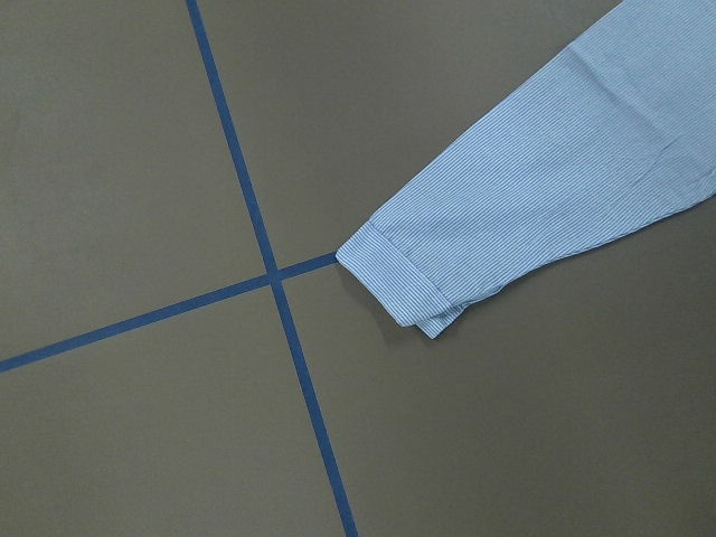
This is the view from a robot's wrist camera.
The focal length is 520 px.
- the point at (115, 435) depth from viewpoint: 17.7in
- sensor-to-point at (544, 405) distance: 17.1in
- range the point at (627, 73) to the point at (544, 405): 11.9in
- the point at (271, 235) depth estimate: 18.3in
